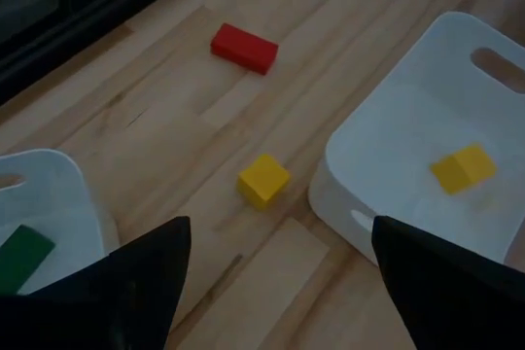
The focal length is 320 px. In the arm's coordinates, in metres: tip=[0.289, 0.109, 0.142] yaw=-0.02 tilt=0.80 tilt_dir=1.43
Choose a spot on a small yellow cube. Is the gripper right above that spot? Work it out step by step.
Small yellow cube: at (262, 180)
Where the gripper would land: (247, 283)
Error right in the image: about 0.009 m
Error up in the image: about 0.071 m
Image right, in the arm's axes = (cos(yaw), sin(yaw)) = (cos(-0.02), sin(-0.02)) = (1.000, -0.020)
Image up, in the arm's axes = (-sin(yaw), cos(yaw)) = (0.020, 1.000)
Move = error right * image right + error up * image up = 0.009 * (1.000, -0.020) + 0.071 * (0.020, 1.000) = (0.010, 0.071) m
Target = tip + move = (0.289, 0.109) + (0.010, 0.071) = (0.299, 0.180) m
Length of the move = sqrt(0.010^2 + 0.071^2) = 0.072 m
Lined up (within 0.02 m)? 0.072 >= 0.02, so no
